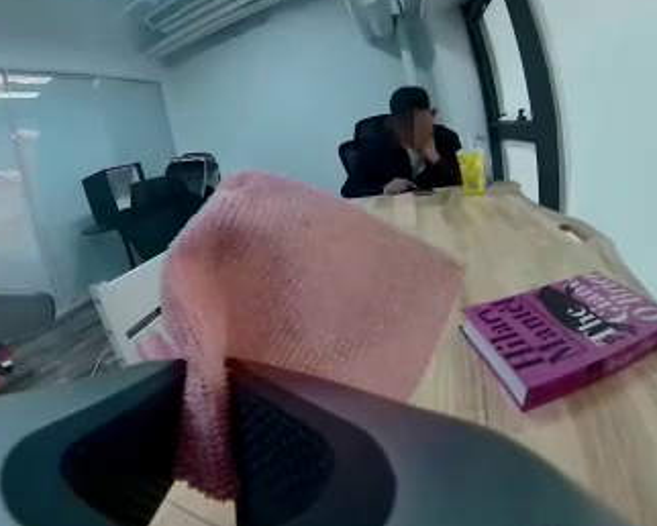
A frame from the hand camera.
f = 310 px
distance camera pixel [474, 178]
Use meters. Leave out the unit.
1.089
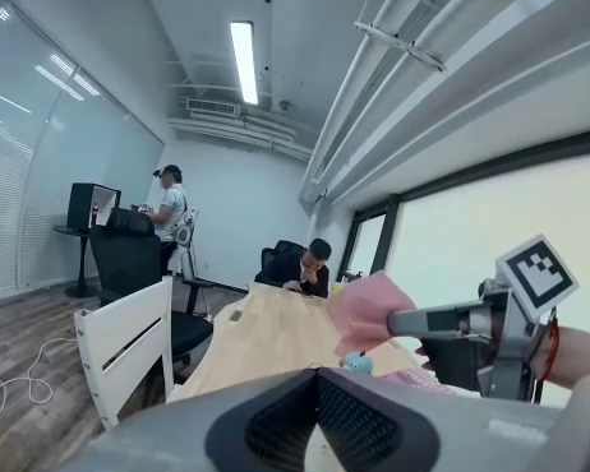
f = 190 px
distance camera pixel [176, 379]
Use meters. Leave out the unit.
0.956
